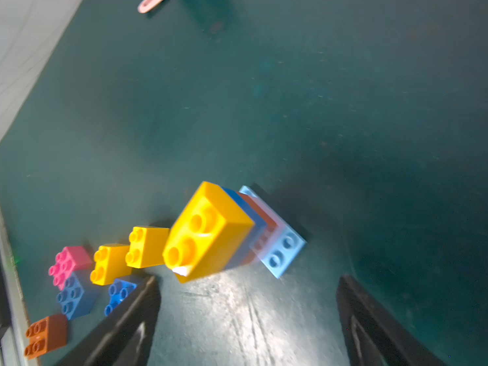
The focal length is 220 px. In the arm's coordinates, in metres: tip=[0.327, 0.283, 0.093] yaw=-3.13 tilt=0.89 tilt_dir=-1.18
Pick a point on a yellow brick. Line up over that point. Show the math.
Yellow brick: pixel (147, 238)
Going straight down, the gripper lands at: (286, 276)
Error right in the image ≈ -0.122 m
Error up in the image ≈ 0.025 m
Image right, in the arm's axes = (cos(yaw), sin(yaw)) = (cos(-3.13), sin(-3.13)) = (-1.000, -0.012)
Image up, in the arm's axes = (-sin(yaw), cos(yaw)) = (0.012, -1.000)
Move = error right × image right + error up × image up = -0.122 × (-1.000, -0.012) + 0.025 × (0.012, -1.000) = (0.122, -0.024) m
Target = tip + move = (0.327, 0.283) + (0.122, -0.024) = (0.449, 0.259) m
Distance to move = √(0.122² + (-0.024)²) = 0.124 m
Lined up to begin with (within 0.02 m)? 0.124 ≥ 0.02, so no
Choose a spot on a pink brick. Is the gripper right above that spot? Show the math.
Pink brick: pixel (72, 260)
Going straight down, the gripper lands at: (286, 276)
Error right in the image ≈ -0.236 m
Error up in the image ≈ 0.006 m
Image right, in the arm's axes = (cos(yaw), sin(yaw)) = (cos(-3.13), sin(-3.13)) = (-1.000, -0.012)
Image up, in the arm's axes = (-sin(yaw), cos(yaw)) = (0.012, -1.000)
Move = error right × image right + error up × image up = -0.236 × (-1.000, -0.012) + 0.006 × (0.012, -1.000) = (0.236, -0.003) m
Target = tip + move = (0.327, 0.283) + (0.236, -0.003) = (0.563, 0.280) m
Distance to move = √(0.236² + (-0.003)²) = 0.236 m
Lined up (within 0.02 m)? 0.236 ≥ 0.02, so no
